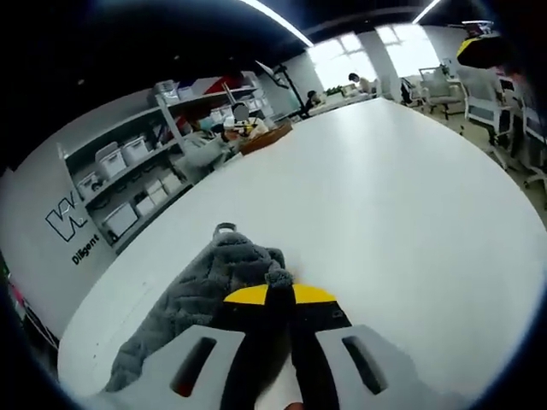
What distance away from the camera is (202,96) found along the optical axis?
7.824ft

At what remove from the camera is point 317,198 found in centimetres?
26.4

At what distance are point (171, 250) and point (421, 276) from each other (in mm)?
429

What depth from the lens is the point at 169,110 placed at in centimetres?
203.2

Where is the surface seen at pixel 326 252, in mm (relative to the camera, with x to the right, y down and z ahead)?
(49, 47, 170)

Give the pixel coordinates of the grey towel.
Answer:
[191,294]

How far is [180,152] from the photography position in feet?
8.684

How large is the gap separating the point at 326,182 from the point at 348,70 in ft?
19.266

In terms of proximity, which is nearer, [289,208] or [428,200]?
[428,200]

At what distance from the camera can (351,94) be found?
2607mm

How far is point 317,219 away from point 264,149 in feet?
2.490

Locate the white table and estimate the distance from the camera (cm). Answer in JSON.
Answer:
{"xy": [402, 197], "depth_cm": 17.5}

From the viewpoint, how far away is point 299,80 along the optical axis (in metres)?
4.742

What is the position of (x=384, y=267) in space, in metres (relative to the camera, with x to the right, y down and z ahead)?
(0.088, 0.051, 0.122)

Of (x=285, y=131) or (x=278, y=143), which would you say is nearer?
(x=278, y=143)

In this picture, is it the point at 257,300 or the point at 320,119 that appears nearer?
the point at 257,300

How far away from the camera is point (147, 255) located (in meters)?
0.396

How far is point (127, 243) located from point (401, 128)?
257.9cm

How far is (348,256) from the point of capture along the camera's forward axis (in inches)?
5.96
